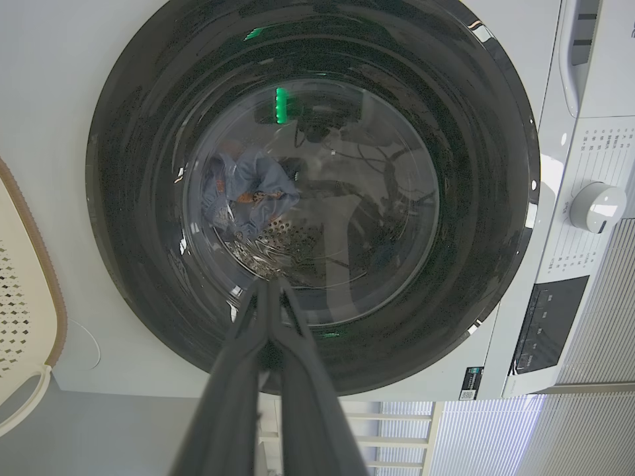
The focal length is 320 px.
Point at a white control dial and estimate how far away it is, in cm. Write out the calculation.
Location: (597, 209)
Edges: (574, 200), (622, 214)
Size in pixels = √((622 - 574)² + (214 - 200)²) = 50 px
True size ≈ 4.5 cm
Distance = focal length · true size / size in pixels = 320 · 4.5 / 50 = 28.8 cm
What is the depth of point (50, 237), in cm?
39.0
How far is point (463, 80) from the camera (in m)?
0.25
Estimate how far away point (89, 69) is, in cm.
30.2
